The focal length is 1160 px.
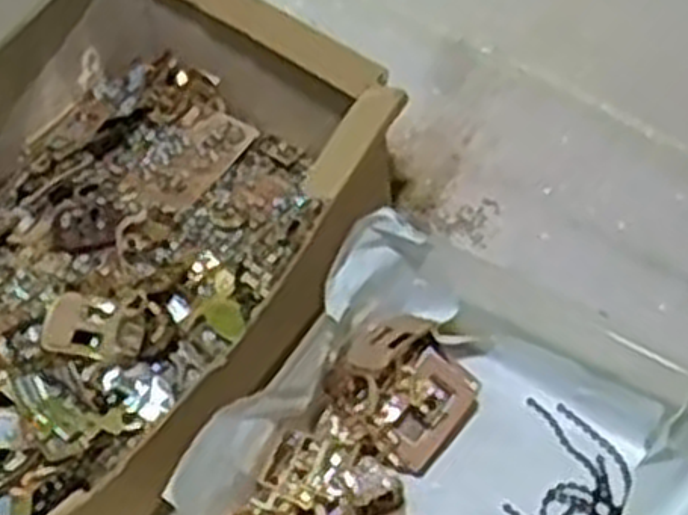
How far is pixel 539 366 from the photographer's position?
60.1 cm

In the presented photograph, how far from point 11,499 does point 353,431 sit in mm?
163

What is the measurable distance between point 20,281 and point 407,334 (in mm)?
204

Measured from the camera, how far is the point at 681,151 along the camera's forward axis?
0.697 metres

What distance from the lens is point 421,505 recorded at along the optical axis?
0.581m

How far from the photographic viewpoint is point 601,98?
70.8cm

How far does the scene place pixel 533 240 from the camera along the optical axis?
2.153 feet

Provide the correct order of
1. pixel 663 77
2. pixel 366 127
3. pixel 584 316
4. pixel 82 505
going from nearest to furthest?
pixel 82 505 < pixel 366 127 < pixel 584 316 < pixel 663 77

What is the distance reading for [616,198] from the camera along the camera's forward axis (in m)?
0.676

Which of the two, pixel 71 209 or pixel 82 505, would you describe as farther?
pixel 71 209

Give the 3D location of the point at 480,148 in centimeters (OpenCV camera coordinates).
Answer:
(8.0, -6.4, 69.2)

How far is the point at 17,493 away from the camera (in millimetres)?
531

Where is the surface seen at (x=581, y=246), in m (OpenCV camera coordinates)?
(0.132, -0.006, 0.651)

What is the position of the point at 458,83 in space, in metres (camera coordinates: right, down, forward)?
(0.070, -0.106, 0.718)

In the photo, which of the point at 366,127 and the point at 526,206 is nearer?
the point at 366,127

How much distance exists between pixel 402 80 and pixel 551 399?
0.230m

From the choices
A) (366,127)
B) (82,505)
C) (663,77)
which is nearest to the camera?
(82,505)

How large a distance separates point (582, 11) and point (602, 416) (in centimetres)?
27.7

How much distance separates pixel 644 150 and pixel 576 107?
0.157ft

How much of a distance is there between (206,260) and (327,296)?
0.297 ft

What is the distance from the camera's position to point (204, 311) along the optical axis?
1.928 ft

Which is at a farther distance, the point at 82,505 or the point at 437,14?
the point at 437,14

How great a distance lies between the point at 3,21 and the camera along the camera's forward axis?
0.617 meters
